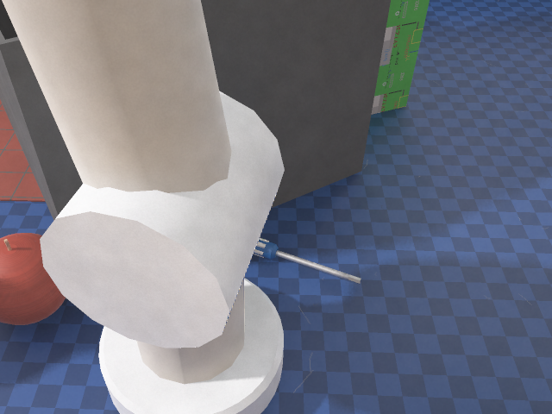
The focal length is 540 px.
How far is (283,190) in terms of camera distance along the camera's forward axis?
1.714 ft

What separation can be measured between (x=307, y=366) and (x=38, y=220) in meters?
0.294

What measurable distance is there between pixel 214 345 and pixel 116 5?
0.709ft

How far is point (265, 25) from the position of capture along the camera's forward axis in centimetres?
39.6

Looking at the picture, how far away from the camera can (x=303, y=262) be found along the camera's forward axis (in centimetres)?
46.9

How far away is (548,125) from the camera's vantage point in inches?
25.37

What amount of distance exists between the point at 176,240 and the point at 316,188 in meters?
0.331

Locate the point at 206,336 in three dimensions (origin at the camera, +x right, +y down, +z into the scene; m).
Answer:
(-0.036, 0.067, 0.276)

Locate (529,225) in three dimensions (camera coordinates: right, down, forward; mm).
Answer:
(237, 17, 523)

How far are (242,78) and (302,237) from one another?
163 millimetres

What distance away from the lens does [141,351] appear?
0.353 m

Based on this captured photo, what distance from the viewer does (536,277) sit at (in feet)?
1.566

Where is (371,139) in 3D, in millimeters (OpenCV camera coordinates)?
(107, -76, 618)

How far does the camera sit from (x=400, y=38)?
0.596m

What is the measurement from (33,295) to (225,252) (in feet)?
0.695

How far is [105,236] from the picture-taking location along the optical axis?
241mm

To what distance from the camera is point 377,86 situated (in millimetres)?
628

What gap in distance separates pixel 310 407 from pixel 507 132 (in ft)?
1.352
